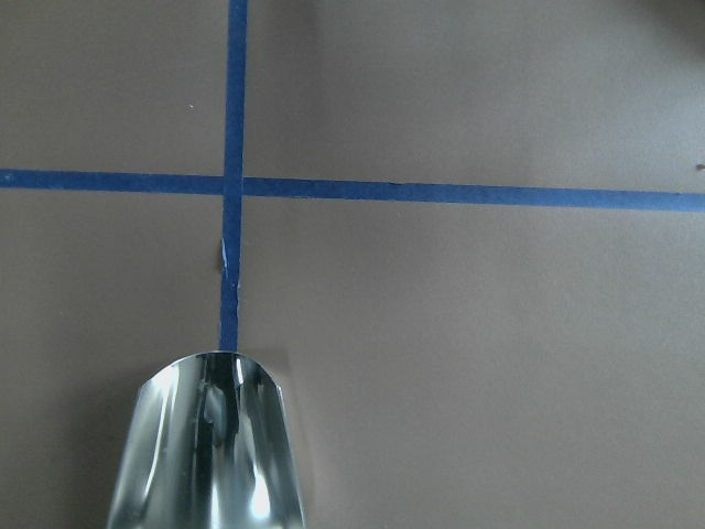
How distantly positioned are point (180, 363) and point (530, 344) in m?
0.19

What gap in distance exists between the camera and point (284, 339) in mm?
280

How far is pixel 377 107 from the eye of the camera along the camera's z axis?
0.915 ft

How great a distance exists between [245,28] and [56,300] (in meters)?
0.18

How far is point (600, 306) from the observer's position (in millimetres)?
288

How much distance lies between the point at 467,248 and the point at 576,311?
72mm

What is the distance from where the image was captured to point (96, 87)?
272mm

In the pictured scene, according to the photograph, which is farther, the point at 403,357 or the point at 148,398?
the point at 403,357

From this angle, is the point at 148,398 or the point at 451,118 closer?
the point at 148,398

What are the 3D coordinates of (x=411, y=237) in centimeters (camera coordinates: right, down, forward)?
(3.2, -1.4, 28.2)

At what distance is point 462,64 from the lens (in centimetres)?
28.0

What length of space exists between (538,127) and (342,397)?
18.6 centimetres

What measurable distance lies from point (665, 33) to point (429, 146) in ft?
0.49

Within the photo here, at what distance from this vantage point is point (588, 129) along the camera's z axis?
28.5cm

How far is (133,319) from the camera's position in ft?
0.91

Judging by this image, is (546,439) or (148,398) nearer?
(148,398)

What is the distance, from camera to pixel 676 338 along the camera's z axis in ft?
0.95

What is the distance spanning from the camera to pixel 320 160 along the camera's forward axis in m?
0.28

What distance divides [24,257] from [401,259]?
203 millimetres

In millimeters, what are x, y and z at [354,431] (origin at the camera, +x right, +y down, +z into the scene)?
(0, 94, 284)

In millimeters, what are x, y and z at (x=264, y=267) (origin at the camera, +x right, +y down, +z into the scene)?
(-49, 2, 279)
